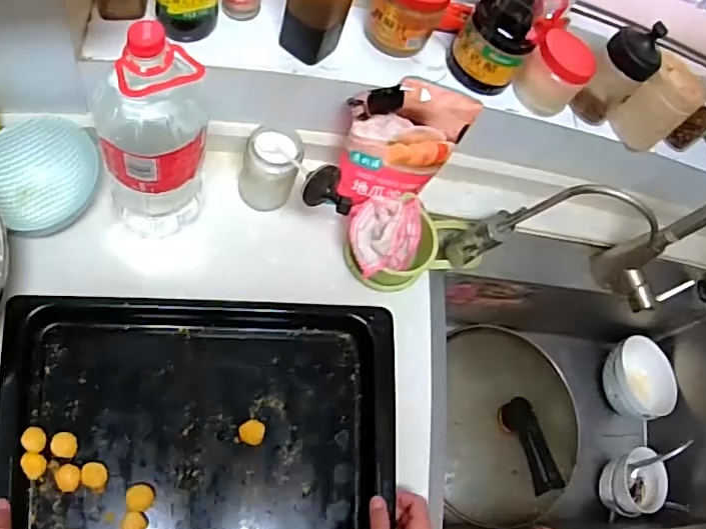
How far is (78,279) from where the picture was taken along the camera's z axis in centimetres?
65.1

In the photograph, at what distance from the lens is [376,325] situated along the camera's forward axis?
2.304ft

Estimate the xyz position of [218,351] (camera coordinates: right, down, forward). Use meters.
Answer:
(-0.148, 0.096, 0.665)

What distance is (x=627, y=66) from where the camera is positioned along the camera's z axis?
661 millimetres

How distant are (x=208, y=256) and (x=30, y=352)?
0.773 feet

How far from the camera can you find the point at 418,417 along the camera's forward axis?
0.71m

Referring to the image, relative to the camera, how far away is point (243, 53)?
2.161 feet

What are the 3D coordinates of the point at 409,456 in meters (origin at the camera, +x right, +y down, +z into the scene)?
(0.069, 0.216, 0.681)

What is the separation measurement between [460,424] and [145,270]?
20.60 inches

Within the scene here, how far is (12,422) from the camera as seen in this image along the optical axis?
56.5cm

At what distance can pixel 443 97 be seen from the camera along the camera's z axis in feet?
2.23

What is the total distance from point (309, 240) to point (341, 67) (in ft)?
0.71

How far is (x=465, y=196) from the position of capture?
33.24 inches

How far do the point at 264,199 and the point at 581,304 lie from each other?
55.7 cm

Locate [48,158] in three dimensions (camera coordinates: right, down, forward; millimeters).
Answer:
(-357, -137, 667)

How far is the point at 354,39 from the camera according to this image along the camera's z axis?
2.321 ft
